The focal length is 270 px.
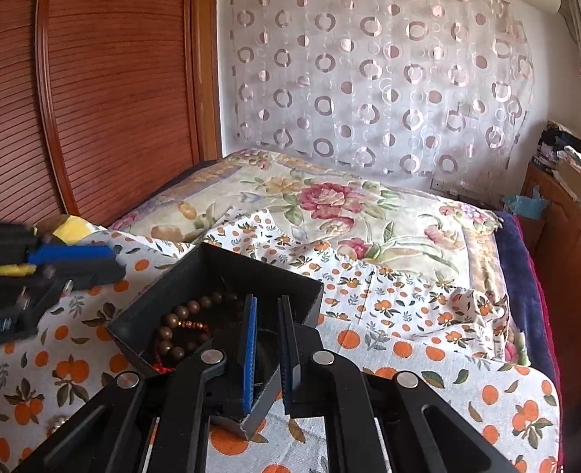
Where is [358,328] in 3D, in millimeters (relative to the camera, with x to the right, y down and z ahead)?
(66, 86, 242)

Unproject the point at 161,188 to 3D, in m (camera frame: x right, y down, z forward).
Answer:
(-0.552, -0.206, 1.056)

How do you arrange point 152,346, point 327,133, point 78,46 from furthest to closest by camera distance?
1. point 327,133
2. point 78,46
3. point 152,346

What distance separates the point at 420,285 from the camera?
66.2 centimetres

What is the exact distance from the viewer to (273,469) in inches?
5.30

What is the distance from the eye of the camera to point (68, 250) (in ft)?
0.399

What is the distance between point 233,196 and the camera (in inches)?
39.29

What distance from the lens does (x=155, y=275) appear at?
0.291m

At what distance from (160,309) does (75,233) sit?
450 millimetres

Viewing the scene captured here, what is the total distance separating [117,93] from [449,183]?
79.64 inches

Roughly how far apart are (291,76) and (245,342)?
206.0 cm

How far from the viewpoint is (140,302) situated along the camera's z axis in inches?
7.51

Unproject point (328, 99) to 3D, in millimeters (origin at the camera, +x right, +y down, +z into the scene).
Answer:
(291, -975, 1749)

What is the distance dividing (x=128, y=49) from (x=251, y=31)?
4.355 feet

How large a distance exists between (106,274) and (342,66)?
1.941 metres

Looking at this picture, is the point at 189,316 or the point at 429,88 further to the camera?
the point at 429,88

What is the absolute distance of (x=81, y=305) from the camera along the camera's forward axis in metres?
0.238

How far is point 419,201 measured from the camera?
3.483 ft

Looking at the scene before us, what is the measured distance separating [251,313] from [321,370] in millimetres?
41

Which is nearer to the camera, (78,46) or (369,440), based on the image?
(369,440)

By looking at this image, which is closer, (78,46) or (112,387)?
(112,387)

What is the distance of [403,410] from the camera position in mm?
58

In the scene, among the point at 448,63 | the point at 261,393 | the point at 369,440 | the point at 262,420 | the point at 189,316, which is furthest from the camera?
the point at 448,63
